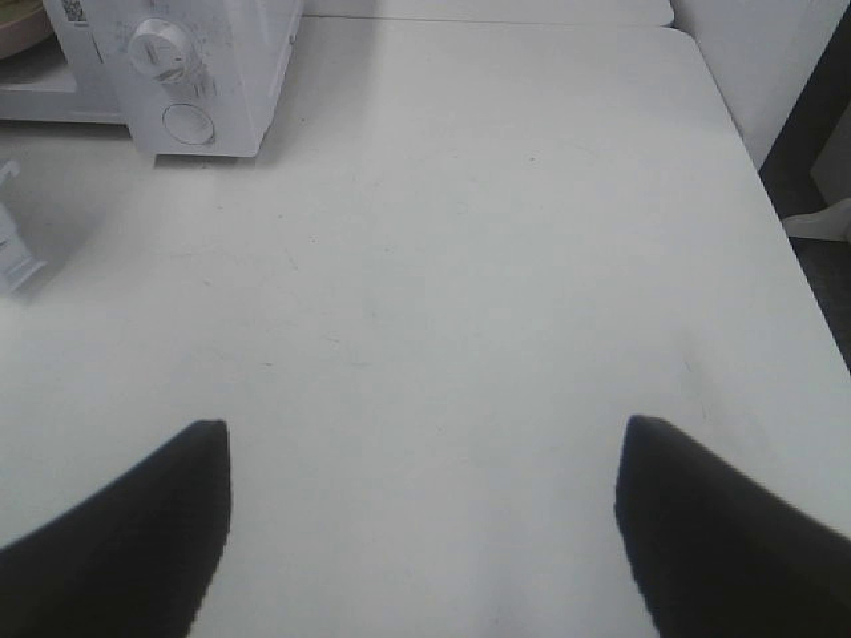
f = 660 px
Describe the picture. Two dark gripper fingers point over a mostly empty white tabletop, with part of a white machine with a round knob at the upper left.
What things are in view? White table, white machine with round knob, dark gripper fingers, partial round tan object, small pale object
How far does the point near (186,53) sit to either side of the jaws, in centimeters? Around 14.7 centimeters to the left.
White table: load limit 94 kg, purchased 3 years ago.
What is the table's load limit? The table's load limit is 94 kg.
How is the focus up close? The gripper fingers look blurry
